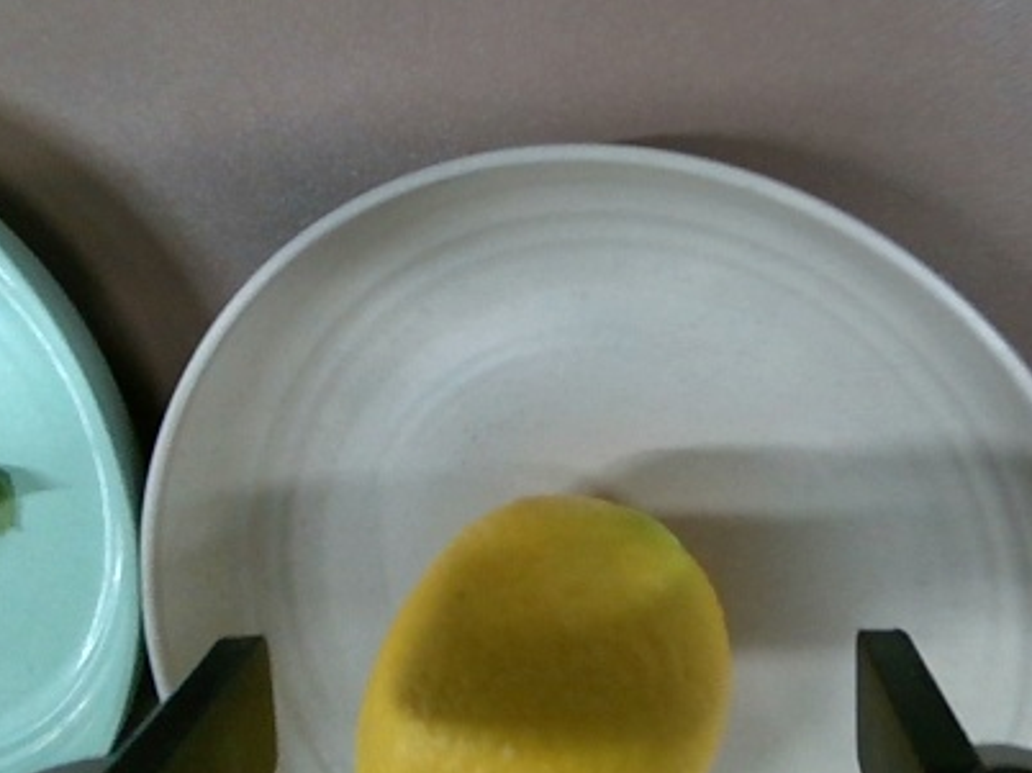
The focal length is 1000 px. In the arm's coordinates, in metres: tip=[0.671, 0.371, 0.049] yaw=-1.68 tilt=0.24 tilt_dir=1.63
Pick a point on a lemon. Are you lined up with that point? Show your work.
Lemon: at (542, 710)
Where the gripper would land: (567, 645)
Error right in the image: about 0.000 m
Error up in the image: about -0.004 m
Image right, in the arm's axes = (cos(yaw), sin(yaw)) = (cos(-1.68), sin(-1.68)) = (-0.109, -0.994)
Image up, in the arm's axes = (-sin(yaw), cos(yaw)) = (0.994, -0.109)
Move = error right * image right + error up * image up = 0.000 * (-0.109, -0.994) + (-0.004) * (0.994, -0.109) = (-0.004, 0.000) m
Target = tip + move = (0.671, 0.371) + (-0.004, 0.000) = (0.667, 0.371) m
Length of the move = sqrt((-0.004)^2 + 0.000^2) = 0.004 m
Lined up (within 0.02 m)? 0.004 < 0.02, so yes
